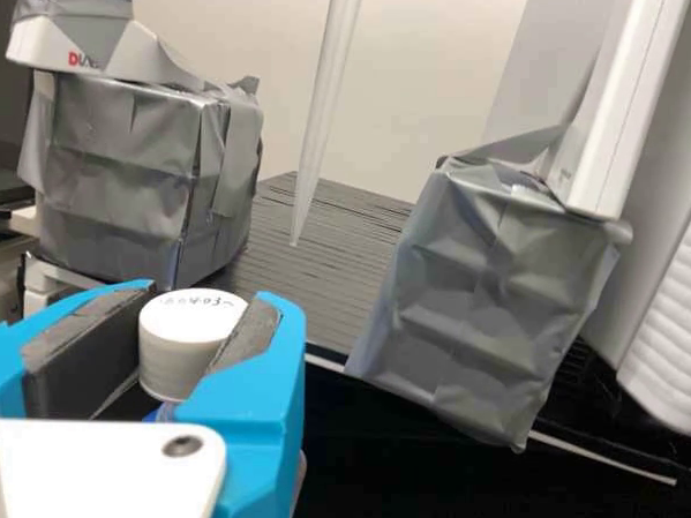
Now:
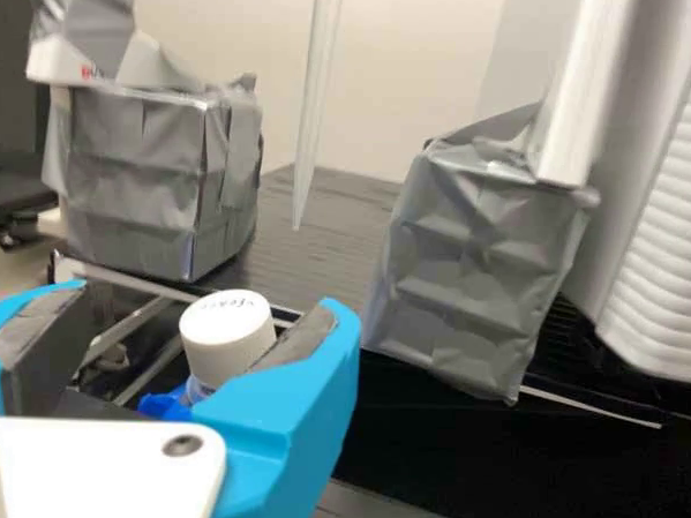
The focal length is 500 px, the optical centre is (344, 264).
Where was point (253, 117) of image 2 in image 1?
[253, 119]
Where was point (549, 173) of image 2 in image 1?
[581, 202]
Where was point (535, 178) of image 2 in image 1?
[564, 206]
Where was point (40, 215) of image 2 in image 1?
[15, 212]
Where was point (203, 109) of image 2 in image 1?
[200, 106]
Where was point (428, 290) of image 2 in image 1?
[435, 321]
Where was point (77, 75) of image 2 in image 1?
[64, 62]
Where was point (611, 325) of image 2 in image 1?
[636, 373]
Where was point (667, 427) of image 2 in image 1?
[682, 483]
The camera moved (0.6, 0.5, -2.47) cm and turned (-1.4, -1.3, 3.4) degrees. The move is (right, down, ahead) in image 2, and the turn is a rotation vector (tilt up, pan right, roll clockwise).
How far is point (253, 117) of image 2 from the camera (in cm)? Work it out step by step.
In image 1: (253, 119)
Lens distortion: small
Corrected for the turn = (253, 119) rotated by (1.4, 1.3, -3.4) degrees = (255, 112)
Disparity in y = 112 - 117 = -5 px, too small to triangulate
Estimated depth ~ 36.1 cm
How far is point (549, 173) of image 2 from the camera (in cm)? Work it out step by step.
In image 1: (581, 202)
Lens distortion: small
Corrected for the turn = (581, 202) rotated by (1.4, 1.3, -3.4) degrees = (591, 174)
Disparity in x = 591 - 549 = 42 px
Pixels from centre = 591 - 344 = 247 px
Depth = (focal length * move right - pixels from centre * move ahead) / disparity = (500 * 0.6 - 247 * (-2.47)) / 42 = (300 - (-610.09)) / 42 = 910.09 / 42 = 21.7 cm
